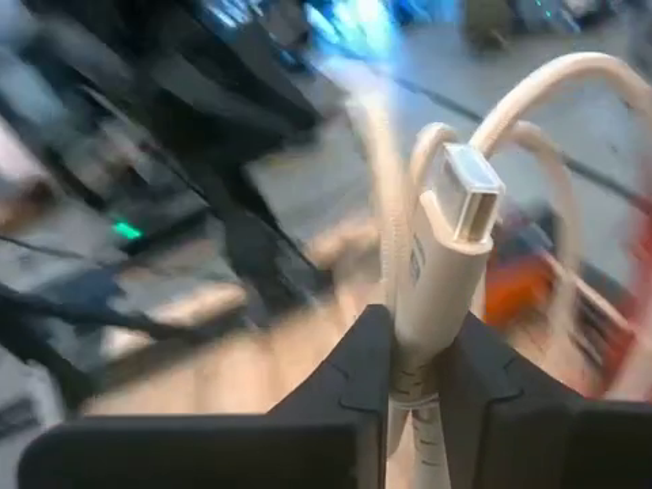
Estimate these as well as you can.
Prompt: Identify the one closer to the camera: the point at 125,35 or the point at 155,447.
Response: The point at 155,447.

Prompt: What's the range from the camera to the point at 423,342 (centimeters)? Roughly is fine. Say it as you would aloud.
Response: Eight centimetres.

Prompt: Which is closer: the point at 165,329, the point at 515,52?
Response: The point at 165,329.

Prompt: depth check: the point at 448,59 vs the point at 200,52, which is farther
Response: The point at 448,59.

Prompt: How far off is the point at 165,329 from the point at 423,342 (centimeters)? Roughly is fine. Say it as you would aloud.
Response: Seventy-one centimetres.

